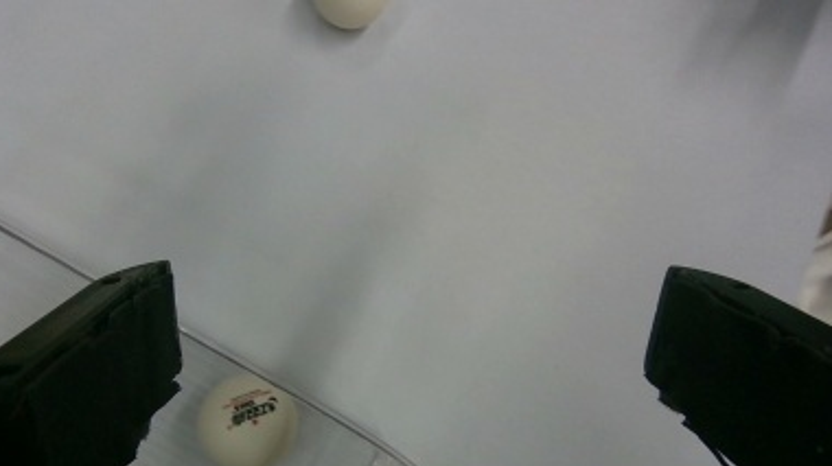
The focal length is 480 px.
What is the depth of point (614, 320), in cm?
24.8
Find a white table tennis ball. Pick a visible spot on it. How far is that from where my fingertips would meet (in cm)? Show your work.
Where the fingertips would meet: at (408, 294), depth ≈ 11.4 cm
White table tennis ball: at (246, 421), depth ≈ 17.7 cm
Ahead = object depth - fingertip depth = 17.7 - 11.4 = 6.3 cm
Right of the fingertips ≈ -5.5 cm
Down from the fingertips ≈ 5.2 cm
Total distance = √(ahead² + right² + down²) = √(6.3² + (-5.5)² + 5.2²) = 9.8 cm
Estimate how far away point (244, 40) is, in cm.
25.2
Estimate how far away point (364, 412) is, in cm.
22.6
